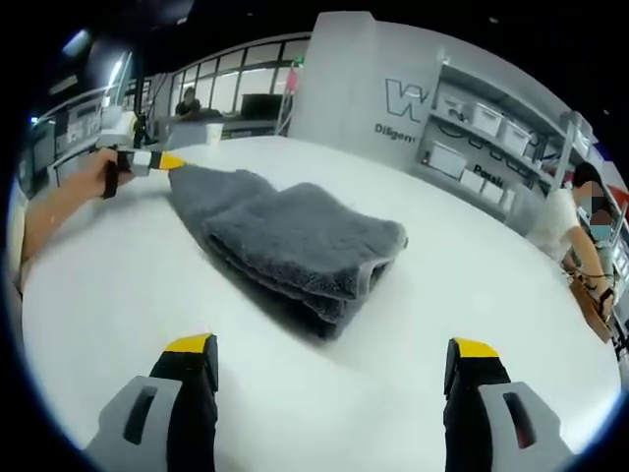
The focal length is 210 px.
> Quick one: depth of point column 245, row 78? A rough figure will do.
About 3.04 m
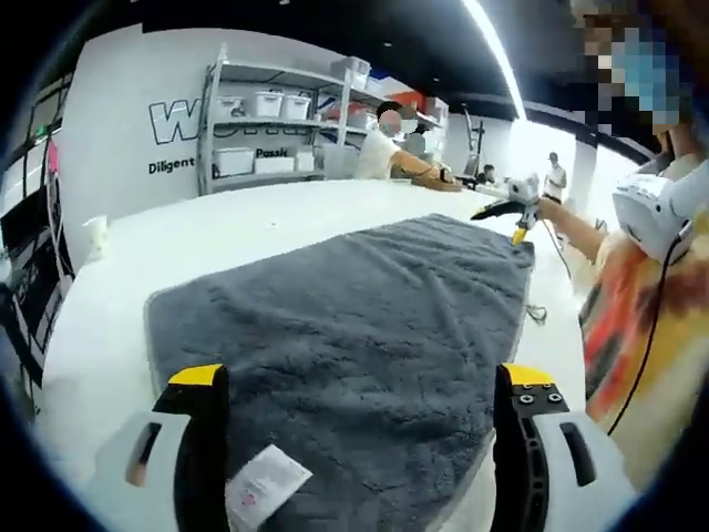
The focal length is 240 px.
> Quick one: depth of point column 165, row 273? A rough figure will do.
About 0.26 m
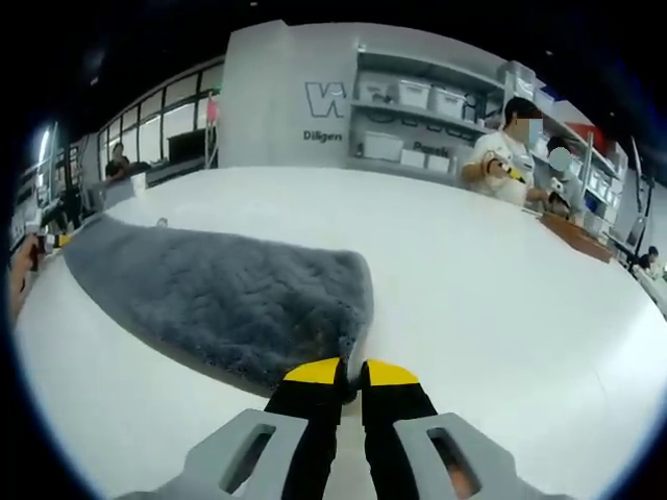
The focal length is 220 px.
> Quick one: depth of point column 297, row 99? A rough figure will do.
About 2.07 m
